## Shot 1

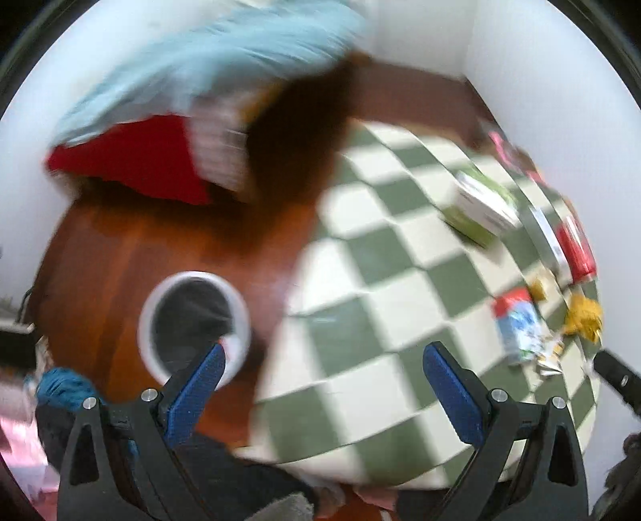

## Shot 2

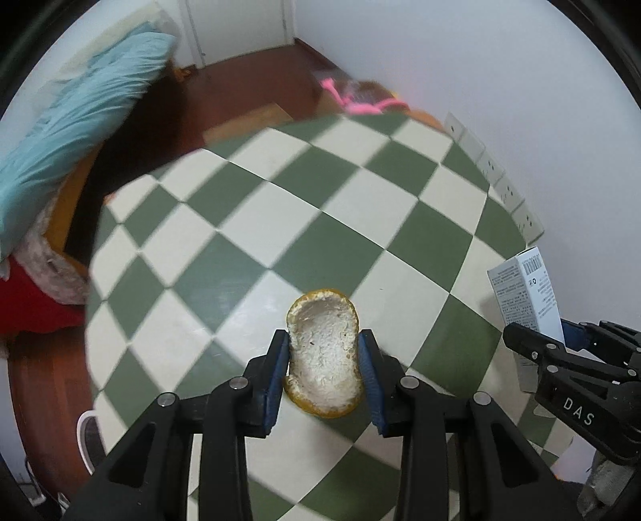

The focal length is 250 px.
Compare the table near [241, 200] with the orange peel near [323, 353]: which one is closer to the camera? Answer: the orange peel
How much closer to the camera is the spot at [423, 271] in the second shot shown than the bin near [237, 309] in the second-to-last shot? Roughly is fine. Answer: 192 millimetres
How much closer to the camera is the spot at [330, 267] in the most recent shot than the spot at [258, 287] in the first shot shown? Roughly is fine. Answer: 512 millimetres
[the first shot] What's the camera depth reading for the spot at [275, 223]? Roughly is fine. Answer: roughly 856 millimetres
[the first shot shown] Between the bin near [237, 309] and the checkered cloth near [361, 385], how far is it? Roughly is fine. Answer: roughly 288 millimetres
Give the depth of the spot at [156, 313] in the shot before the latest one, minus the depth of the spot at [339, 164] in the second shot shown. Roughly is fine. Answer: 155 millimetres
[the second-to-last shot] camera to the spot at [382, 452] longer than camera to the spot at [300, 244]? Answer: no
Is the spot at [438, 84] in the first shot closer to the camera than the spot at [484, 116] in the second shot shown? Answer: no
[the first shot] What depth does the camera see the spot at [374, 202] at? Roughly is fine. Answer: roughly 328 millimetres
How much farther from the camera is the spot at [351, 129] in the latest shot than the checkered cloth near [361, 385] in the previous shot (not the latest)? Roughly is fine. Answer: 96 millimetres
